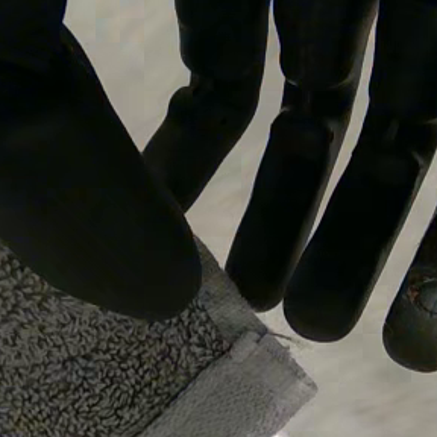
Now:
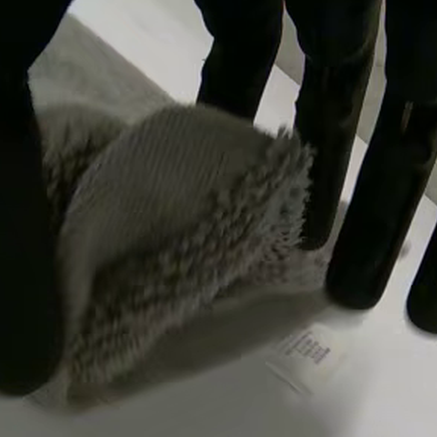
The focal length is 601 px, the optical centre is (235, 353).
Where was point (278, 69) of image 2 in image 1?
hidden
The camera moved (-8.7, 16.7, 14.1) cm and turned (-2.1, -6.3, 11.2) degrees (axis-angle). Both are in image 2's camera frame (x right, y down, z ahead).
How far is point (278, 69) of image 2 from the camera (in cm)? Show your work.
Match in image 1: hidden, so can't triangulate
Depth ≈ 61.6 cm
